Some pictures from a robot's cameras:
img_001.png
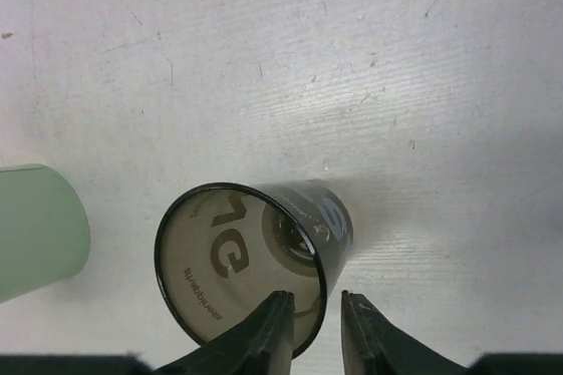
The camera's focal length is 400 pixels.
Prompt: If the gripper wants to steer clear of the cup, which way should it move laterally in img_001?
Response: Right

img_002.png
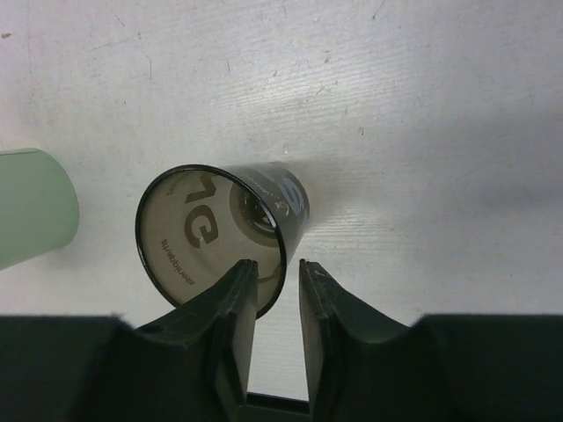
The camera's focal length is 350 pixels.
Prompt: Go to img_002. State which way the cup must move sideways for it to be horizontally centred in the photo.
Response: Right

